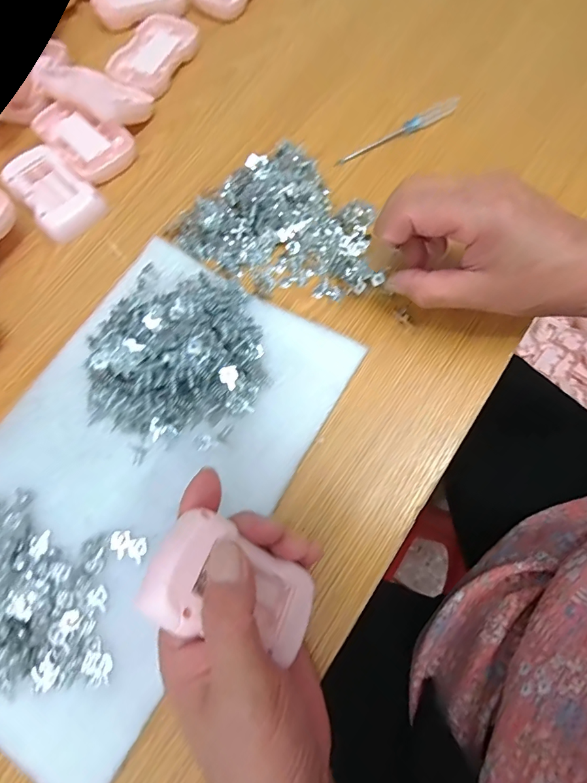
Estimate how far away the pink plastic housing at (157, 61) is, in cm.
40.0
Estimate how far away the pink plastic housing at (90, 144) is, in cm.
36.5
